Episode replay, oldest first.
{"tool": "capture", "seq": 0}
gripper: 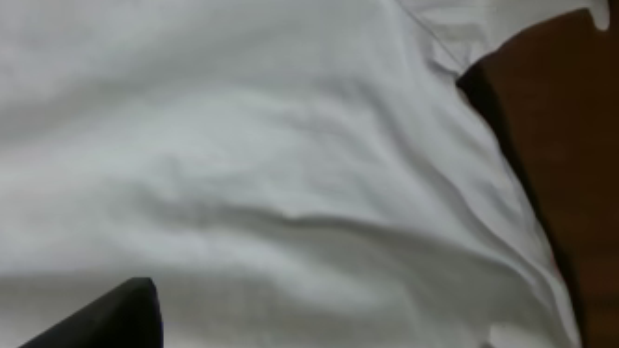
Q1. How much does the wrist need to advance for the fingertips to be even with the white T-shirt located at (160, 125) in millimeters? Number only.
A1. 168

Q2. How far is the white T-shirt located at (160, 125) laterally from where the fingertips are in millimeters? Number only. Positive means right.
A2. -106

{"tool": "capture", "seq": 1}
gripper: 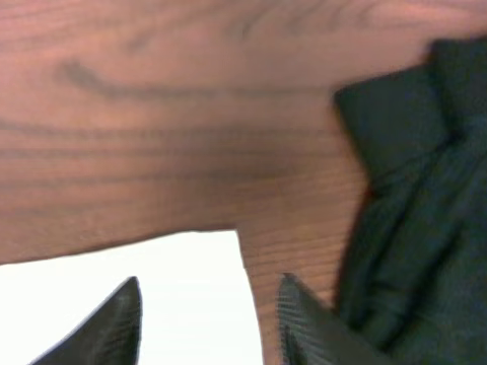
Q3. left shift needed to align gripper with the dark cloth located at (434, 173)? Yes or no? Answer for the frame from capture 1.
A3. no

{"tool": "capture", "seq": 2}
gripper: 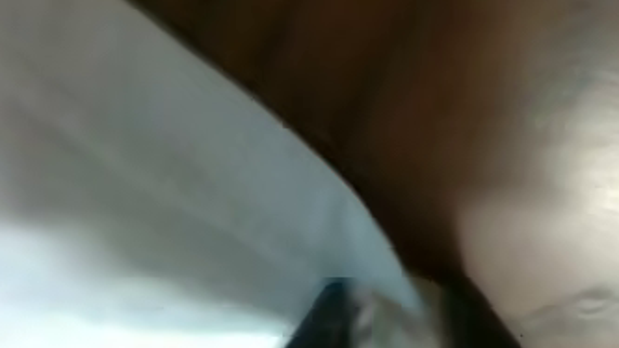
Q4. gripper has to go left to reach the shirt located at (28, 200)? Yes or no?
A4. yes

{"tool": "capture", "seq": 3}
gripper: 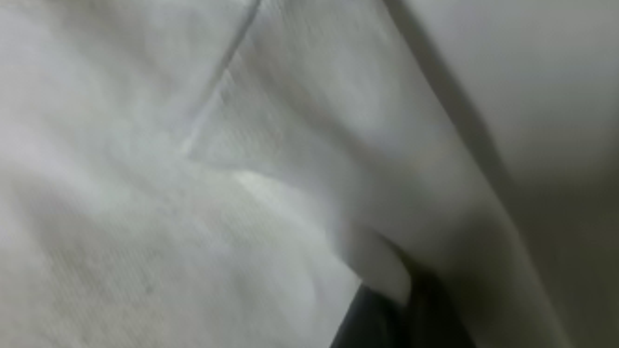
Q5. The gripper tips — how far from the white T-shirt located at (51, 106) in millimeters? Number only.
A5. 61

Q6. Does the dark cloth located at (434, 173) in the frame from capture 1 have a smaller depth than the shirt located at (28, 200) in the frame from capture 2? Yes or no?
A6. no

